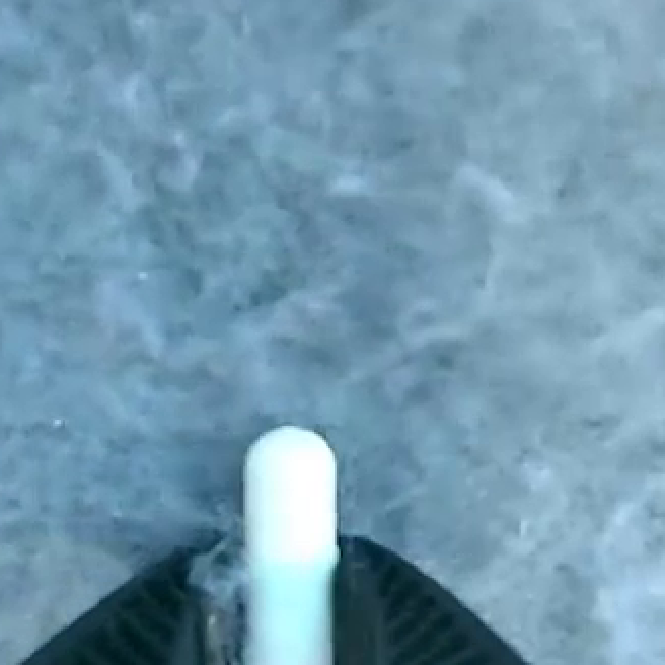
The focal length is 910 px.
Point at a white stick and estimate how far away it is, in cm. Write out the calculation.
Location: (292, 503)
Endpoints: (246, 648), (331, 648)
Size in pixels = 331 - 246 = 85 px
Physical size: about 1.2 cm
Distance from the camera = focal length * physical size / size in pixels = 910 * 1.2 / 85 = 12.8 cm
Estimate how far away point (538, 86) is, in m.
0.123
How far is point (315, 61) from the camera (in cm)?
12.1
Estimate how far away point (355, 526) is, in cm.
13.2
